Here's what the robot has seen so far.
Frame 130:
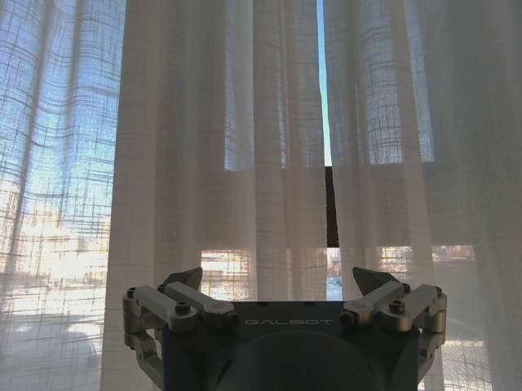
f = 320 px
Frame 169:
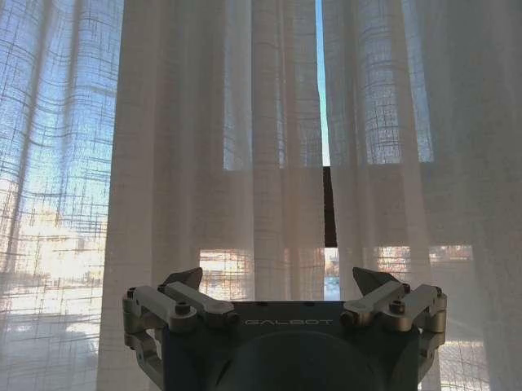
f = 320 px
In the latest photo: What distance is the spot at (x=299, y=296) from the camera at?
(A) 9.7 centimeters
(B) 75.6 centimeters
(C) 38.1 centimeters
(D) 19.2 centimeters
(C) 38.1 centimeters
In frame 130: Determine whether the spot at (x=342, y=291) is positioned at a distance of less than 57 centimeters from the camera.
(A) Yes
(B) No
(A) Yes
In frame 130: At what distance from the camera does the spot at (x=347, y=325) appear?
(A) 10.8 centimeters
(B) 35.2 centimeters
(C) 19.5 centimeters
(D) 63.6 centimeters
(A) 10.8 centimeters
